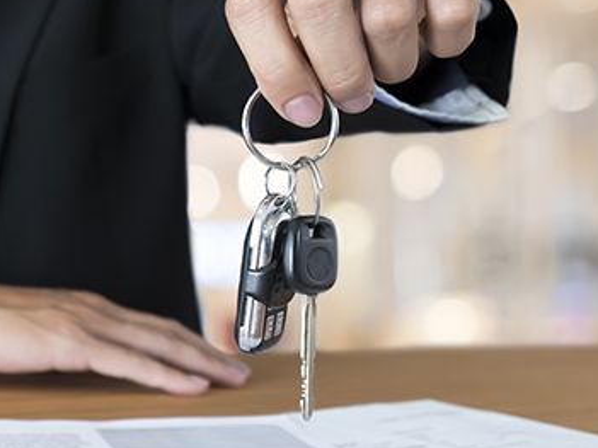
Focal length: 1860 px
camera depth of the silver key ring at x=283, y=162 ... 64.6 cm.
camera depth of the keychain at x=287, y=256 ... 62.5 cm.
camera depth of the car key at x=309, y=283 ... 61.8 cm.
